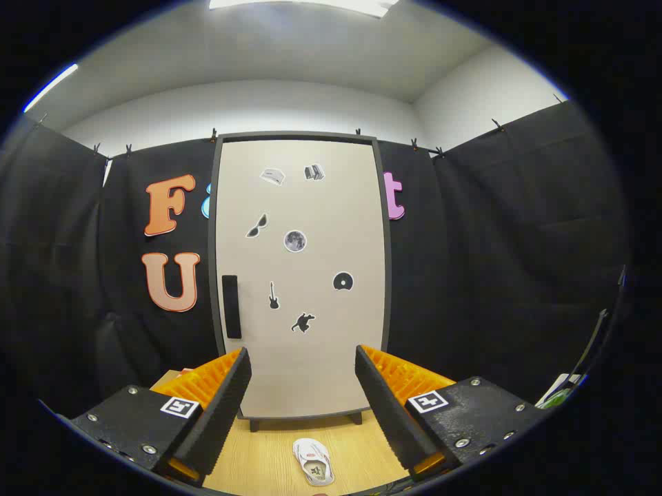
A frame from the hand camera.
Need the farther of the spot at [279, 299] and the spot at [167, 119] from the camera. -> The spot at [167, 119]
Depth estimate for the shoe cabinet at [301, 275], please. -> 41.5 centimetres
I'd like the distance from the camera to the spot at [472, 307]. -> 96.3 centimetres
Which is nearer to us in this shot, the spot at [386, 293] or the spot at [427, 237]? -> The spot at [386, 293]
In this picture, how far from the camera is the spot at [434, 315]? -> 110.9 centimetres
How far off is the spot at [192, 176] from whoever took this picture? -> 85.6 centimetres
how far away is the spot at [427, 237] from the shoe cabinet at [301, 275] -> 93.8 centimetres
